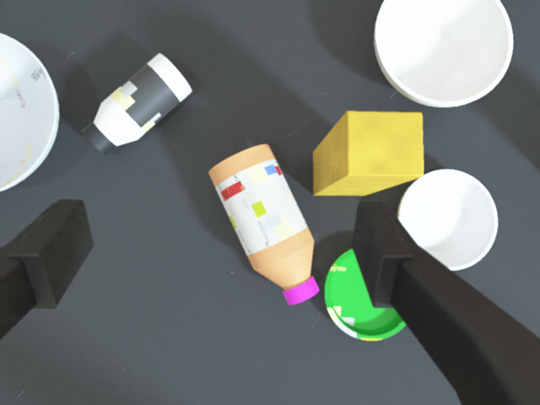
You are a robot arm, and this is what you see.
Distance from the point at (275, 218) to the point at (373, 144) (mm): 107
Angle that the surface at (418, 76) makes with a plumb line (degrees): 90
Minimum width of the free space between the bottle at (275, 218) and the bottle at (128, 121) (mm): 69
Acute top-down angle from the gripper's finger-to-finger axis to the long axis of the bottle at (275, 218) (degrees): 64
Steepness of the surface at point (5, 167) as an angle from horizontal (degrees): 47
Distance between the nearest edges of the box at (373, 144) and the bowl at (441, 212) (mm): 29
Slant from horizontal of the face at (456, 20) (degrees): 46
